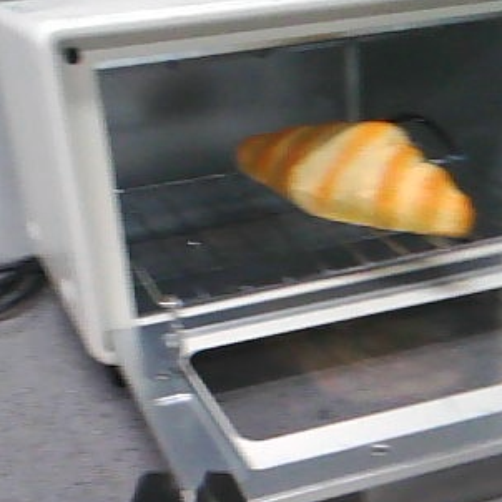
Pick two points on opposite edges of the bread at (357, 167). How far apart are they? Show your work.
True size ≈ 5.9 cm
Edge pixels: (350, 224), (364, 122)
Size in pixels = √((364 − 350)² + (224 − 122)²) = 103 px
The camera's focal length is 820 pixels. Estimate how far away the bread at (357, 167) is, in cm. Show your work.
Depth = focal length × true size ÷ size in pixels = 820 × 5.9 ÷ 103 = 47.0 cm
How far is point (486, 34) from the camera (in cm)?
50.6
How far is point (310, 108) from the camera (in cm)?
66.9
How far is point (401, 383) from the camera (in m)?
0.452
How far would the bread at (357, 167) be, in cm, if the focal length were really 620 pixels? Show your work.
Depth = focal length × true size ÷ size in pixels = 620 × 5.9 ÷ 103 = 35.5 cm
